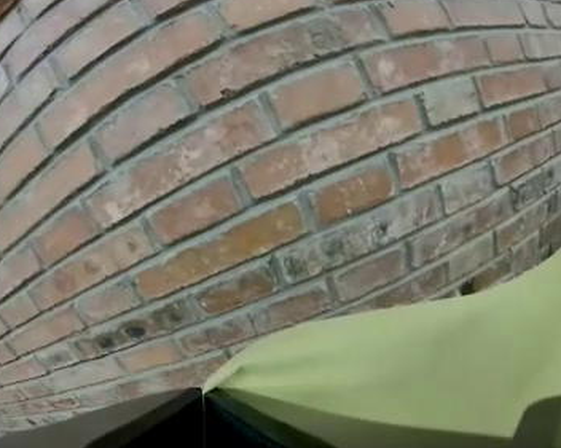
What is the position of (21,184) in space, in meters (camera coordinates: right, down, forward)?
(-0.325, -0.074, 0.200)

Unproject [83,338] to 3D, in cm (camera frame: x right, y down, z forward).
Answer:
(-31.1, 18.1, 26.9)

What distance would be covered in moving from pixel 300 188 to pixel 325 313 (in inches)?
7.21

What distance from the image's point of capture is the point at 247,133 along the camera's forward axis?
0.26 metres

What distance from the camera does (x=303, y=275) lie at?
0.32m

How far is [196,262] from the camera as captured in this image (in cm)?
28.3

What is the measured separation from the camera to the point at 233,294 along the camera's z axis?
30.5cm

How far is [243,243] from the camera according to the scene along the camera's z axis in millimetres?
291

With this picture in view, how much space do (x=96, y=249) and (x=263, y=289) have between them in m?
0.23

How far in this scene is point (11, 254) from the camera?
210 mm

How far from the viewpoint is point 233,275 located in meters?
0.30

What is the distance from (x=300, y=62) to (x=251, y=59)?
5.3 cm

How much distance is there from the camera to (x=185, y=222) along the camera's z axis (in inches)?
10.56

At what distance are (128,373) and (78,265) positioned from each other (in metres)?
0.22

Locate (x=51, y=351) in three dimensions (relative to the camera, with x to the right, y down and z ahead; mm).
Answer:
(-400, 221, 258)

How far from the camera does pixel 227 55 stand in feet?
0.78

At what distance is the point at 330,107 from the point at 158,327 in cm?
36.4

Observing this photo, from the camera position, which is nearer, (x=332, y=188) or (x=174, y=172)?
(x=174, y=172)

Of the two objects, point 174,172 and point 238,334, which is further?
point 238,334

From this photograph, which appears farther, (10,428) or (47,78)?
(10,428)

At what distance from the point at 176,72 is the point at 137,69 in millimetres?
43
